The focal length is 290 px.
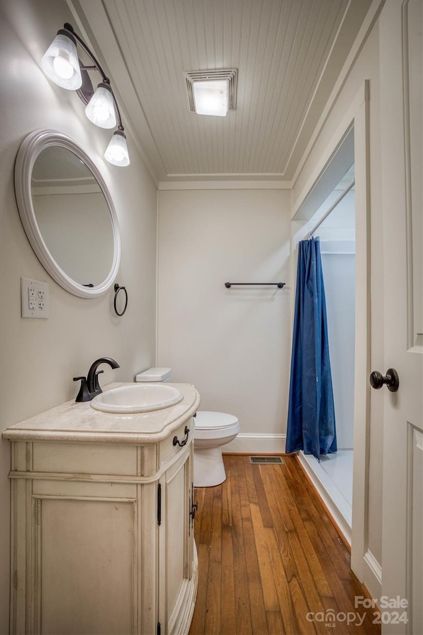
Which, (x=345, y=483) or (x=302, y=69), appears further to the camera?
(x=345, y=483)

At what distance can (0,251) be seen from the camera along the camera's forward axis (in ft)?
2.68

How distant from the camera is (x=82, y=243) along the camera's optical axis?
1.25m

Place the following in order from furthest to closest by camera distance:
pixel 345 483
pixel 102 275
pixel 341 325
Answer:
pixel 341 325 > pixel 345 483 > pixel 102 275

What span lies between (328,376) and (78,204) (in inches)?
79.2

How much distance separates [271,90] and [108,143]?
0.96m

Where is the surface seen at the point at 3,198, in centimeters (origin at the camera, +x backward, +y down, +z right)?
(-84, -34, -60)

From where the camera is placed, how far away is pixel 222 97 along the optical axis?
1675mm

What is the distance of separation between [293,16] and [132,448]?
70.6 inches

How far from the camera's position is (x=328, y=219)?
258cm

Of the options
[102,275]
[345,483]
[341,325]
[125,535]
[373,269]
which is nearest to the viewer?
[125,535]

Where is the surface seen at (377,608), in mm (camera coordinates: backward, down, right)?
(-1112, 1113, 634)

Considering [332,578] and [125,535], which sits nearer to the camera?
[125,535]

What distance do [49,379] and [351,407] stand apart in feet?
7.67

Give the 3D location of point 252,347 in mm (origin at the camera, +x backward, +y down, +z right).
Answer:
(-2578, 264, 366)

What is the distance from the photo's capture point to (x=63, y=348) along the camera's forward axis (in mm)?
1117

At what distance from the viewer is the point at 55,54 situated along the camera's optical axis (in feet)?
3.07

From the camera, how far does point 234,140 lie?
208cm

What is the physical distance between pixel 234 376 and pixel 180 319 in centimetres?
70

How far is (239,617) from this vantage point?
109 centimetres

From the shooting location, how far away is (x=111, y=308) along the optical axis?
158 centimetres

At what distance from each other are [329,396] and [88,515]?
1.91 m

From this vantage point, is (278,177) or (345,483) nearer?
(345,483)
